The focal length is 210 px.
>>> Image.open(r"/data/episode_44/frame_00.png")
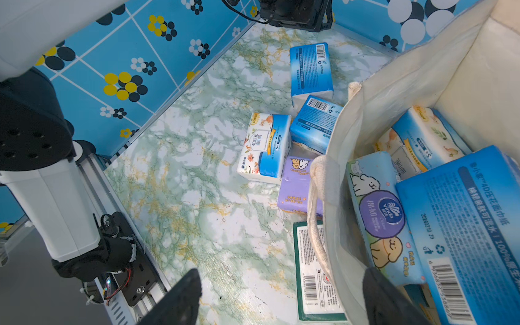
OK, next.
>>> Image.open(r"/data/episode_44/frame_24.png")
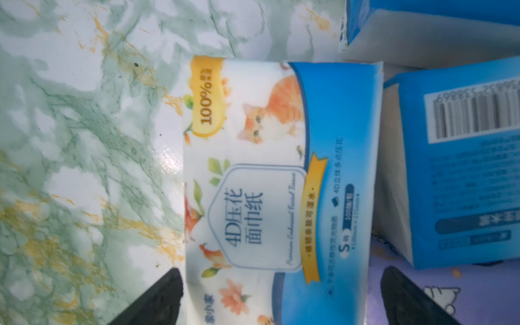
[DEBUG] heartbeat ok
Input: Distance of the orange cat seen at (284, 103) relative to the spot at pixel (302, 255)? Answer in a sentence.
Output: The 3D distance between the spot at pixel (302, 255) and the orange cat seen at (284, 103) comes to 2.5 inches.
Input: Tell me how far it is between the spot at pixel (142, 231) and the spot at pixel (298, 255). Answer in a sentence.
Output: A string stretched from the spot at pixel (142, 231) to the spot at pixel (298, 255) would measure 5.6 inches.
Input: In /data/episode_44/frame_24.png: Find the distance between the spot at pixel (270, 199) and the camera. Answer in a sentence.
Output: The range from the camera to the spot at pixel (270, 199) is 3.5 inches.
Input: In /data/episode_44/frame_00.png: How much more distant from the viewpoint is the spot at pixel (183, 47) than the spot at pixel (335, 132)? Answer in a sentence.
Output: Along the optical axis, the spot at pixel (183, 47) lies beyond the spot at pixel (335, 132) by 16.2 inches.
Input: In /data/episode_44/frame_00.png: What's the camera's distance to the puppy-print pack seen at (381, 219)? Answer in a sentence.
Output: The distance between the camera and the puppy-print pack seen at (381, 219) comes out to 9.1 inches.
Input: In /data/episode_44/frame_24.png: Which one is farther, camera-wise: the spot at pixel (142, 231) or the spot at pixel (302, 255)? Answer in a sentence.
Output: Measured from the camera, the farther of the spot at pixel (142, 231) and the spot at pixel (302, 255) is the spot at pixel (142, 231).
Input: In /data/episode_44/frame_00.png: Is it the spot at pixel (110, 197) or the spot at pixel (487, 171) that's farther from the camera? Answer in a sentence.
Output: Between the spot at pixel (110, 197) and the spot at pixel (487, 171), the object deeper in the scene is the spot at pixel (110, 197).
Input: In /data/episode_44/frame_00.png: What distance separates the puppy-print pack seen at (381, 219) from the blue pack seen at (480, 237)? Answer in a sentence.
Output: The distance separating the puppy-print pack seen at (381, 219) and the blue pack seen at (480, 237) is roughly 3.3 inches.
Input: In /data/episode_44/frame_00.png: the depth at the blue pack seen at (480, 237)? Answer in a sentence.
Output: The depth of the blue pack seen at (480, 237) is 6.3 inches.
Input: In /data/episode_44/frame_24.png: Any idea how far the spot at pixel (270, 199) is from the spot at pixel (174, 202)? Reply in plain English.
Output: Straight-line distance, the spot at pixel (270, 199) to the spot at pixel (174, 202): 4.3 inches.
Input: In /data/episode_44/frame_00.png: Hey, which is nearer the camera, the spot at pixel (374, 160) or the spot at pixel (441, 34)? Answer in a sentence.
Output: Depth-wise, of the spot at pixel (374, 160) and the spot at pixel (441, 34), the nearer is the spot at pixel (441, 34).
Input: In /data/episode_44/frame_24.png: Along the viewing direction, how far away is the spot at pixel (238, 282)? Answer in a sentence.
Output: The estimated depth of the spot at pixel (238, 282) from the camera is 3.8 inches.
